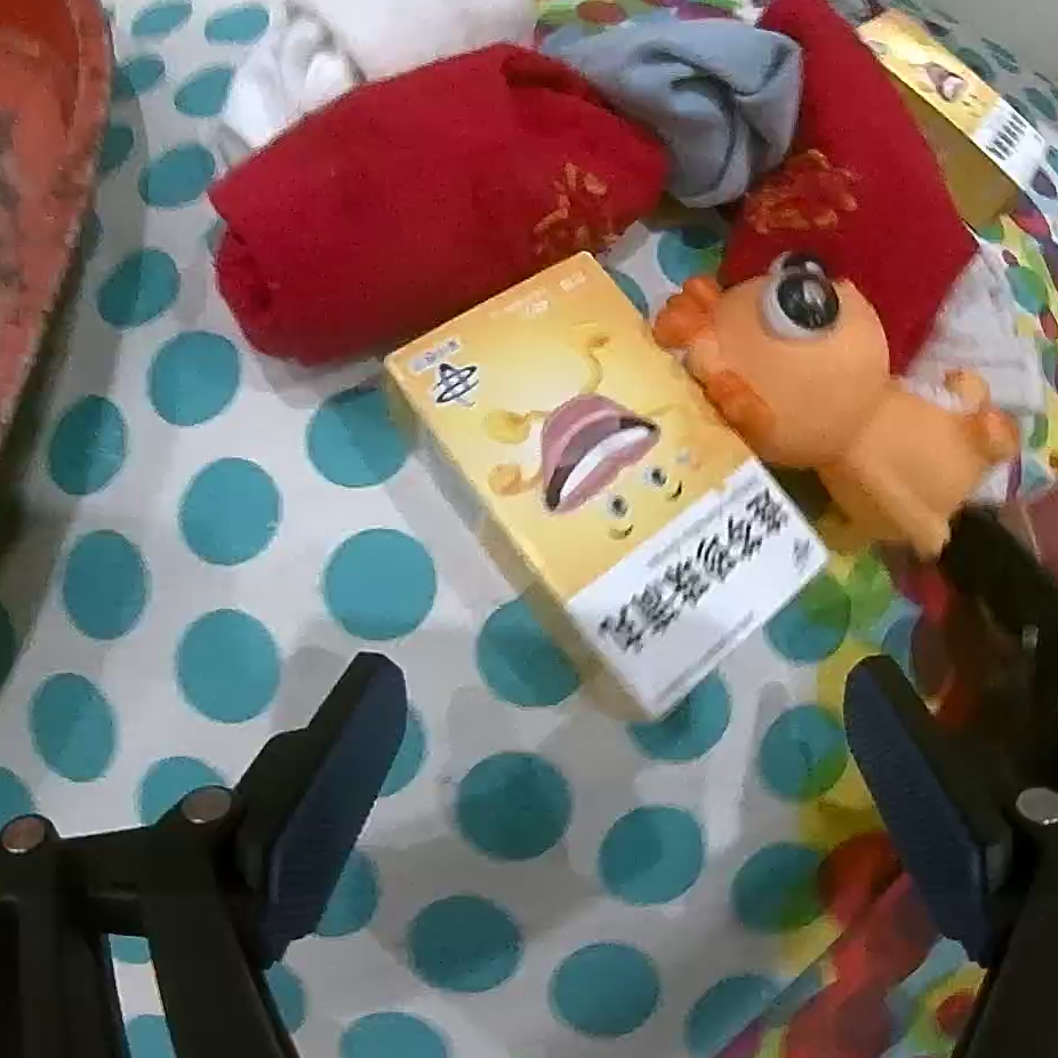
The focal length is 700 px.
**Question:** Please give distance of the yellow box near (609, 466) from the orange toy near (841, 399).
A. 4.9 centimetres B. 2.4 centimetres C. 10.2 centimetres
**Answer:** A

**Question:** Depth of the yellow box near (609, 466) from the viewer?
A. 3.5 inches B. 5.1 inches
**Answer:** B

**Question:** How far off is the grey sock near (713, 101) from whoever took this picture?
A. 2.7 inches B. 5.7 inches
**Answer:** B

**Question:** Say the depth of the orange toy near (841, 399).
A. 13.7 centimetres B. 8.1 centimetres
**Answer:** A

